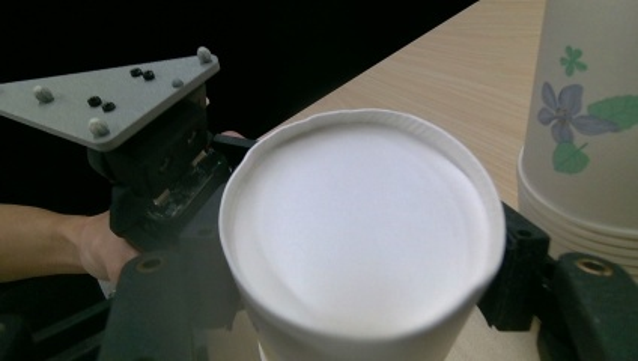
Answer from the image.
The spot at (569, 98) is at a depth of 9.9 centimeters.
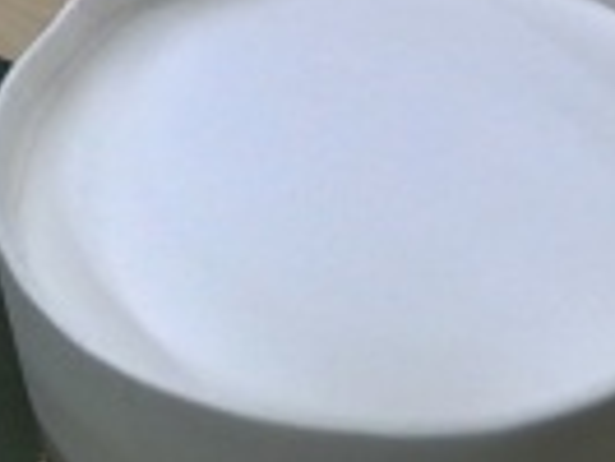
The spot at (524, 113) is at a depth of 8.1 centimeters.
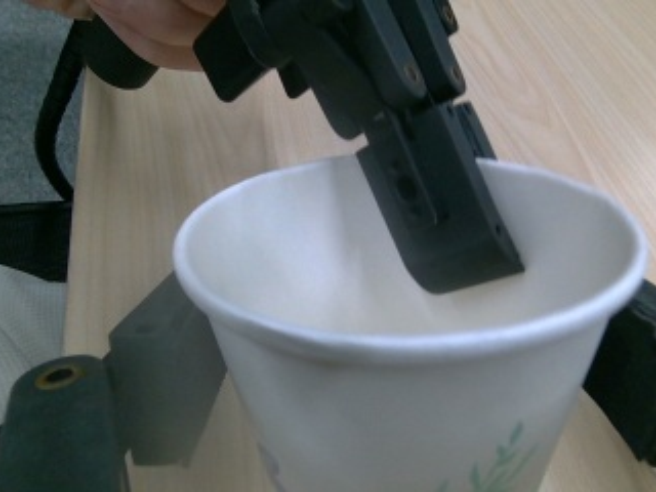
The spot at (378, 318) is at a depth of 9.7 centimeters.
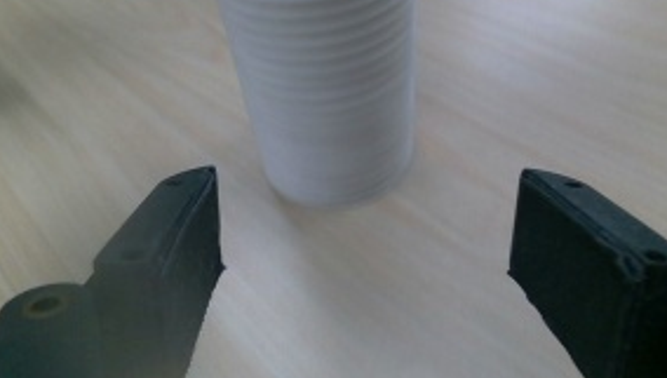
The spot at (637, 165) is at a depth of 22.1 centimeters.
